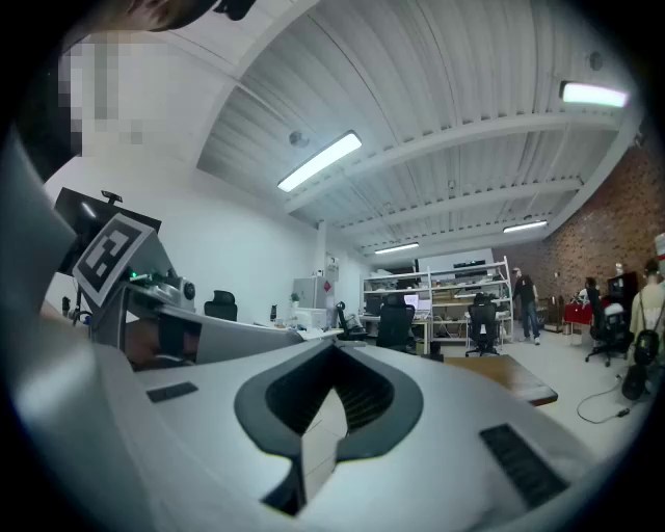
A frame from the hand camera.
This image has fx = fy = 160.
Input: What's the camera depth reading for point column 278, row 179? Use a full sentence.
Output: Point column 278, row 179 lies at roughly 2.28 meters from the camera.
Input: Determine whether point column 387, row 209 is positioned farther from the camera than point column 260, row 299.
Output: yep
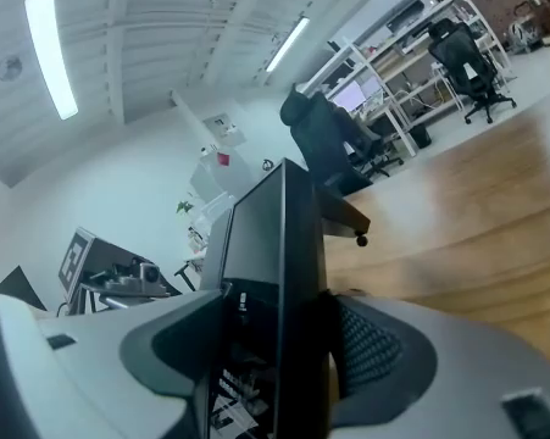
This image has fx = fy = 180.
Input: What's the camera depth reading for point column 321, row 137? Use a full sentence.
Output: Point column 321, row 137 lies at roughly 0.98 meters from the camera.
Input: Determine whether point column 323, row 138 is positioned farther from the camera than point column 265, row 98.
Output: nope
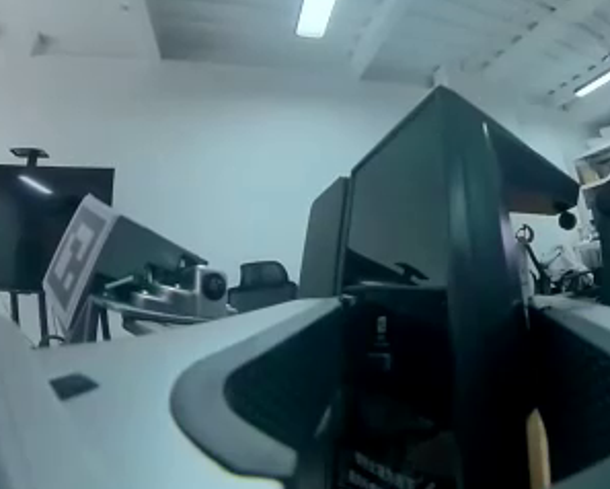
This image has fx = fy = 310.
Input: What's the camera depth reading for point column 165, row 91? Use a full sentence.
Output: Point column 165, row 91 lies at roughly 2.47 meters from the camera.
